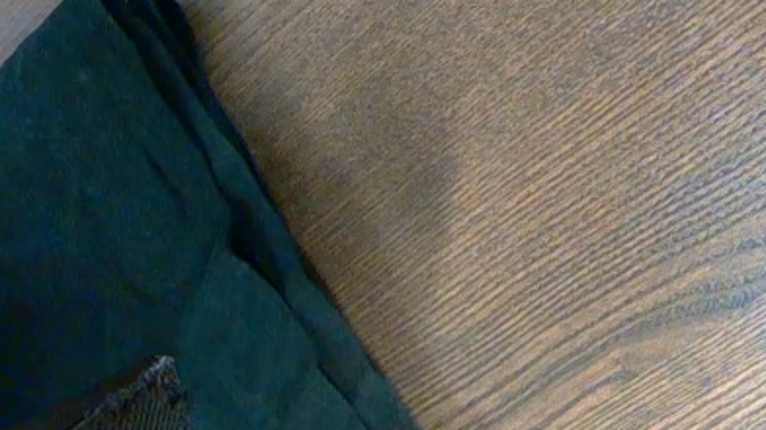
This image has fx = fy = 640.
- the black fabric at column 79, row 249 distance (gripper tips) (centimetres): 23.7
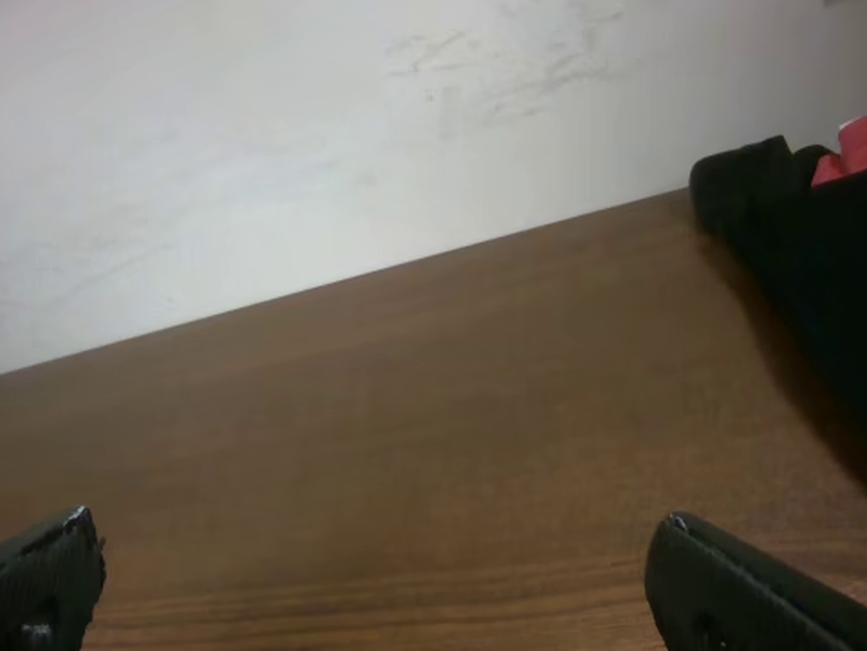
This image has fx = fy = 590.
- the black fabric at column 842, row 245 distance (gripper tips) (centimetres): 41.7
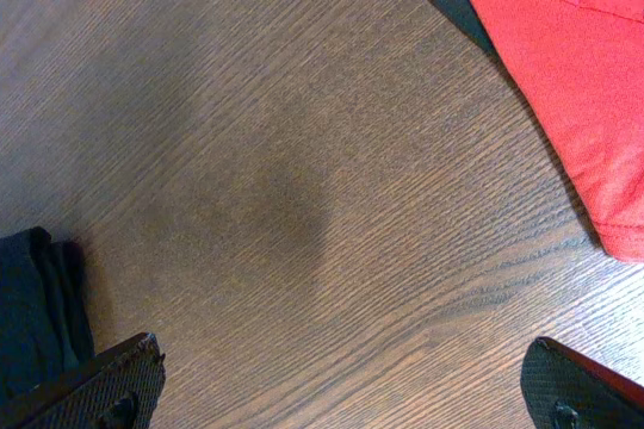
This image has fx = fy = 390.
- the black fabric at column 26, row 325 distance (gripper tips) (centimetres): 27.5
